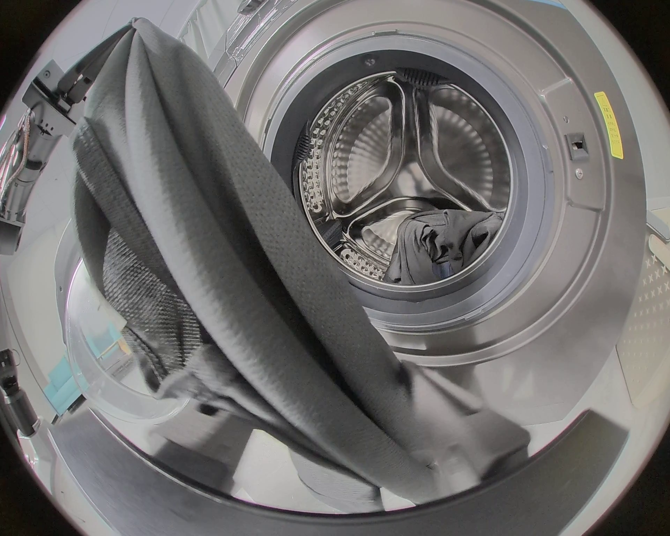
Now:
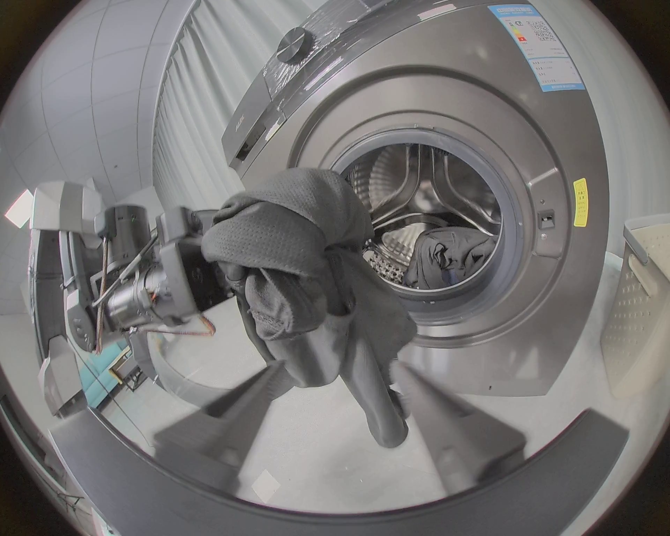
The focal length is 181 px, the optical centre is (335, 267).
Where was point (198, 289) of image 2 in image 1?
moved
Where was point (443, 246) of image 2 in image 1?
[433, 230]
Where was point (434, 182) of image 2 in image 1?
[421, 159]
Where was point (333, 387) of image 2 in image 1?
hidden
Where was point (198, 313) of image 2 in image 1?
moved
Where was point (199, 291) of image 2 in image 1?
moved
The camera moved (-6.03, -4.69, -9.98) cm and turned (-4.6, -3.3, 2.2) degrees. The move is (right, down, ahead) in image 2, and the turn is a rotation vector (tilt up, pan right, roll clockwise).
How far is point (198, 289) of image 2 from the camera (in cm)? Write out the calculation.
Match in image 1: it moved, so can't triangulate
Estimated depth ≈ 10.1 cm
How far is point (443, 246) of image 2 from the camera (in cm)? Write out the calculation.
Match in image 1: (433, 230)
Lens distortion: too large to triangulate
Estimated depth ≈ 37.3 cm
